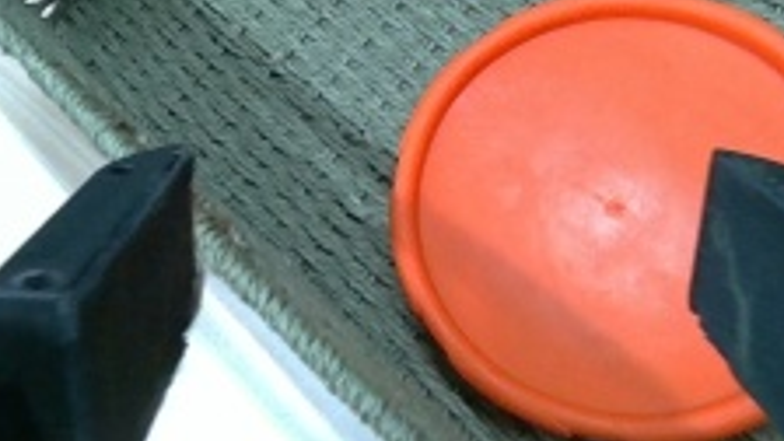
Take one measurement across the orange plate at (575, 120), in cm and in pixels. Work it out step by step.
Physical size ≈ 15.1 cm
Opposite edges: (505, 407), (736, 11)
Apparent size = √((736 - 505)² + (407 - 11)²) = 458 px
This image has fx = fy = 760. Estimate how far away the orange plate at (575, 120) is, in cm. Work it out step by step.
Distance = focal length · physical size / apparent size = 760 · 15.1 / 458 = 25.1 cm
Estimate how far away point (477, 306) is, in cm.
24.8
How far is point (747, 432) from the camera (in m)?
0.22
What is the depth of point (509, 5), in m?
0.31
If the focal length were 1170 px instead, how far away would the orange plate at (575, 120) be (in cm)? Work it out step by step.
Distance = focal length · physical size / apparent size = 1170 · 15.1 / 458 = 38.6 cm
